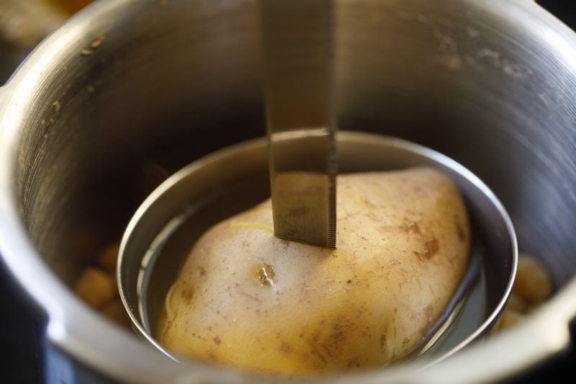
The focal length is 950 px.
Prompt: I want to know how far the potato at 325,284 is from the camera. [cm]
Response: 28.5 cm, roughly.

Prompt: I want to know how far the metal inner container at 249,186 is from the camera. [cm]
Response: 36.6 cm, roughly.

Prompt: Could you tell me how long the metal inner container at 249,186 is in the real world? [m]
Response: Around 0.140 m, longest side.

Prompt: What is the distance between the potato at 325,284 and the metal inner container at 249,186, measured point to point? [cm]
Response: Around 9.0 cm, point to point.

